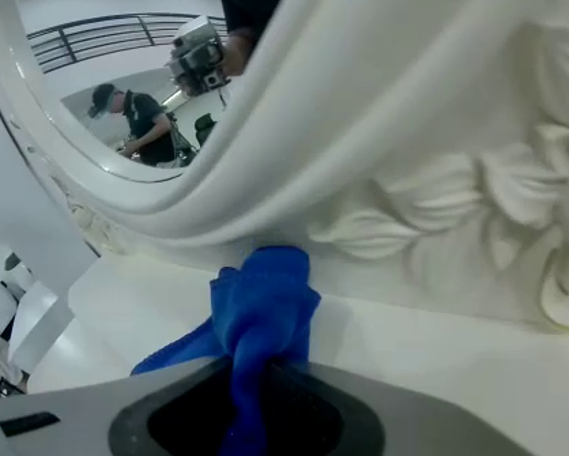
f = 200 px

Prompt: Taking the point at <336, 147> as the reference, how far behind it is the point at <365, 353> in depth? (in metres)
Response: about 0.031 m

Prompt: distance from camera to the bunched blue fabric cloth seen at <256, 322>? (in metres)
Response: about 0.093 m

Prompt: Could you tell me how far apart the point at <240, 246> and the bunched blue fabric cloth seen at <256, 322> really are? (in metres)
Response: about 0.063 m

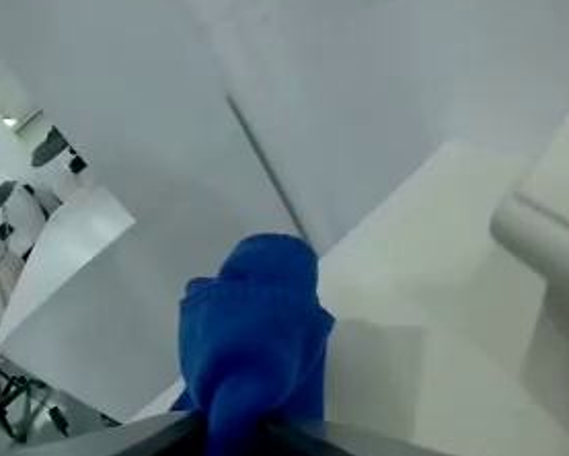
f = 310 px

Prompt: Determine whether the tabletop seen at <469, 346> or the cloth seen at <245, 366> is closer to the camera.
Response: the cloth

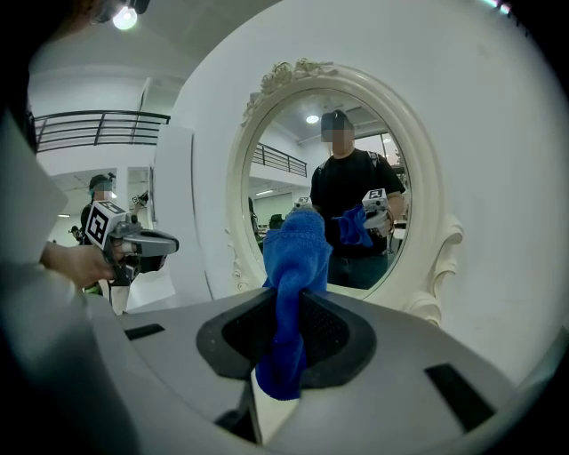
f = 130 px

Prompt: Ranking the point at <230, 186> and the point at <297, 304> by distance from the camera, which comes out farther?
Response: the point at <230, 186>

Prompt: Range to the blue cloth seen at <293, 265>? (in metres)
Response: about 0.100 m

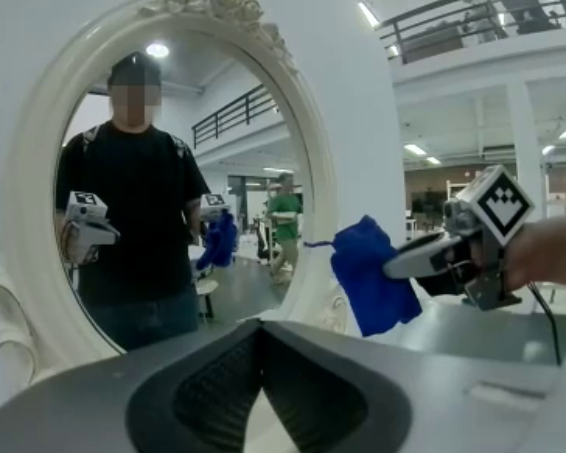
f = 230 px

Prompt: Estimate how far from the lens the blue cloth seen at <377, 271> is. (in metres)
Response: about 0.286 m

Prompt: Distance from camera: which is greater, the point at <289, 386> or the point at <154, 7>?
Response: the point at <154, 7>

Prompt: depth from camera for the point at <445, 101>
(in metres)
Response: about 2.479 m

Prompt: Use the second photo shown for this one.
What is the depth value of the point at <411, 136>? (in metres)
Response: about 0.277 m

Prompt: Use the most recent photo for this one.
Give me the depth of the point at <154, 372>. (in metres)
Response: about 0.059 m

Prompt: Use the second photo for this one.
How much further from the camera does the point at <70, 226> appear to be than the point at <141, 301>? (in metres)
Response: about 0.209 m

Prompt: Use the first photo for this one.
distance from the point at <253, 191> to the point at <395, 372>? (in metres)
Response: about 0.119 m

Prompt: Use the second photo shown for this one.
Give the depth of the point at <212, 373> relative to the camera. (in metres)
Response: about 0.092 m

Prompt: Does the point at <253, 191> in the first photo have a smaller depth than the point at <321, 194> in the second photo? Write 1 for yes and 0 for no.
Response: 1

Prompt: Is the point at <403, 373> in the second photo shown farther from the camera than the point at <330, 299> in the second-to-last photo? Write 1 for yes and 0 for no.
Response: 1

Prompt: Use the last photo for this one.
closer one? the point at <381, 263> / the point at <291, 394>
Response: the point at <291, 394>

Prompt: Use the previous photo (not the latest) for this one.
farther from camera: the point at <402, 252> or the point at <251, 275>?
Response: the point at <251, 275>

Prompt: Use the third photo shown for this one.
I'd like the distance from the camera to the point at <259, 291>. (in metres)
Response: about 0.095 m

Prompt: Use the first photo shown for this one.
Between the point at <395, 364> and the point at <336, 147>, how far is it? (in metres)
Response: about 0.110 m

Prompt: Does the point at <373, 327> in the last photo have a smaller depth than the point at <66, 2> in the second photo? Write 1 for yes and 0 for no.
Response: 1

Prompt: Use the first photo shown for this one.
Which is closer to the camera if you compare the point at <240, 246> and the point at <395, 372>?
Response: the point at <395, 372>

